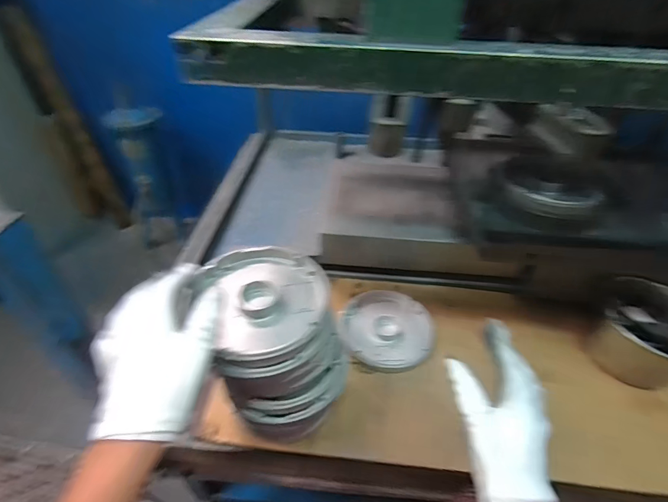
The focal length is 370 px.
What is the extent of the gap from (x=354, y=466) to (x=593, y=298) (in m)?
0.482

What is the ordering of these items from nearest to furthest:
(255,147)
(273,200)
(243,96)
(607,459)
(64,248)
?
(607,459) < (273,200) < (255,147) < (243,96) < (64,248)

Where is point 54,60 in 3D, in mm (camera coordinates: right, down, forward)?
(-1282, -873, 1688)

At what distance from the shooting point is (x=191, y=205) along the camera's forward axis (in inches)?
73.67

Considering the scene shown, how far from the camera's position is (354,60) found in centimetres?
29.1

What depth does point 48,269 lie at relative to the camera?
1974 mm

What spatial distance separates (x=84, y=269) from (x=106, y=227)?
0.271 m

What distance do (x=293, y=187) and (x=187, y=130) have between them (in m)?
0.854

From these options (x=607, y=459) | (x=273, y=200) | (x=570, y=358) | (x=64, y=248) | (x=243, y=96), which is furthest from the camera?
(x=64, y=248)

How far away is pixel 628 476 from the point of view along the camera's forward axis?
0.470 meters

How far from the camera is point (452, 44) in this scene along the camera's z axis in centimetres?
28.2

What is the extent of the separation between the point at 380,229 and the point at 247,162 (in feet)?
2.384

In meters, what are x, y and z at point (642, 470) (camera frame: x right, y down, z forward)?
(0.396, 0.282, 0.474)

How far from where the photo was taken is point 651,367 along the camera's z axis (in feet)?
1.760

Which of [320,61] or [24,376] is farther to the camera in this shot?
[24,376]

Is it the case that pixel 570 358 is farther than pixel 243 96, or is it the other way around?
pixel 243 96

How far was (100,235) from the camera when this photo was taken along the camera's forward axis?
2174 mm

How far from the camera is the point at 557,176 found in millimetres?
570

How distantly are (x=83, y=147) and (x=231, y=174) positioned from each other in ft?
4.271

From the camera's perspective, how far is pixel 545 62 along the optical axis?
28.2 centimetres

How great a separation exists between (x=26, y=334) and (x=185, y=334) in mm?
2189

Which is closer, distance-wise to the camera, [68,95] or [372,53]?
[372,53]

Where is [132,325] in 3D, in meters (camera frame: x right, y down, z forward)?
(-0.171, 0.063, 0.313)
